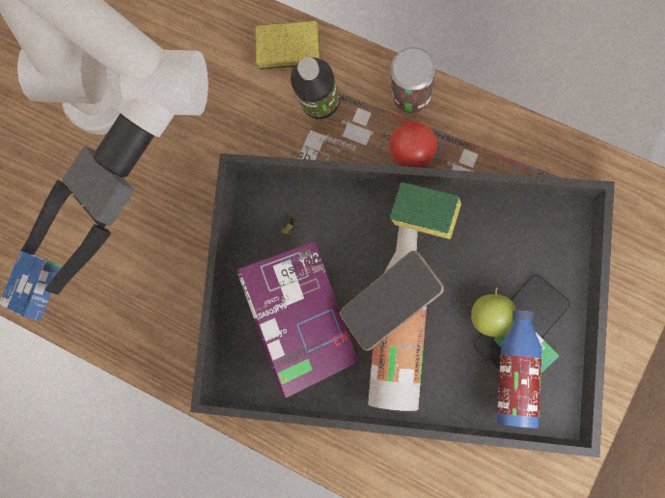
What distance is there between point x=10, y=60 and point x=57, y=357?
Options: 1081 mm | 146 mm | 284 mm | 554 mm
1081 mm
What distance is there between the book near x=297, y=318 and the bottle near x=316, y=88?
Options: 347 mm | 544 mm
347 mm
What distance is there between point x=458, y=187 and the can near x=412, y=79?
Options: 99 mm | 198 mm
198 mm
